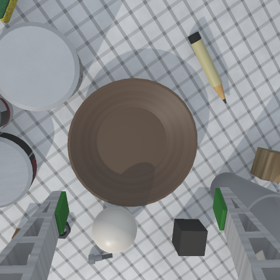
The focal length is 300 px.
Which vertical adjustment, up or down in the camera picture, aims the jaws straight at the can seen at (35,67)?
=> up
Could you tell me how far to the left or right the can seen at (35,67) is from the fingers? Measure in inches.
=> left 3.4
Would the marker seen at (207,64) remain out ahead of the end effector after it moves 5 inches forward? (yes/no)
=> yes
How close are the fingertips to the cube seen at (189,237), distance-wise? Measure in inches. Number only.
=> 10.5
